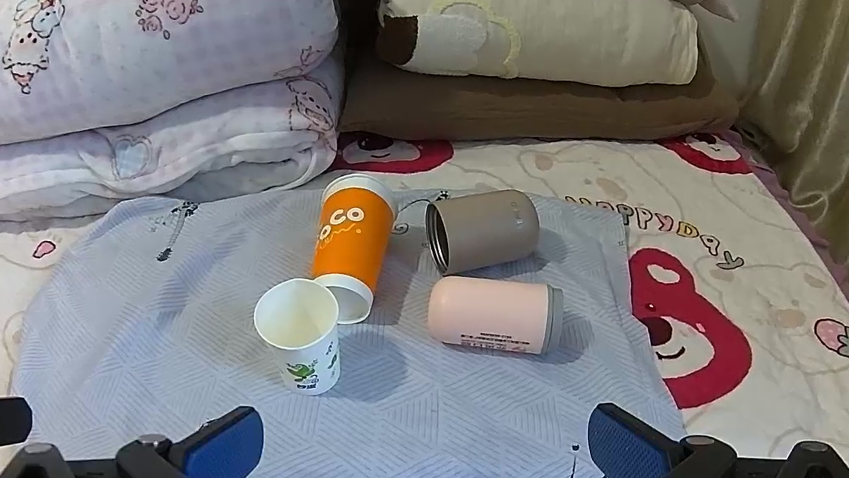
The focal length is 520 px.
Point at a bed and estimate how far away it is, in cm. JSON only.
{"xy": [773, 255], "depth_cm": 59.5}
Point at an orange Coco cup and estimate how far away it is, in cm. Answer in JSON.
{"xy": [352, 244], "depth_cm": 47.1}
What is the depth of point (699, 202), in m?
0.670
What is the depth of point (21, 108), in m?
0.490
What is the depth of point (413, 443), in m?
0.400
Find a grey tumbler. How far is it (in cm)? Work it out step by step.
Pixel: (485, 230)
Opposite edges: (476, 193), (489, 267)
Apparent span = sqrt((489 - 476)^2 + (267 - 193)^2) = 75 px
Real span: about 7.3 cm
Depth = focal length * real span / apparent span = 520 * 7.3 / 75 = 50.6 cm
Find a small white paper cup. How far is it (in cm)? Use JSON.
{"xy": [303, 332], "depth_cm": 39.1}
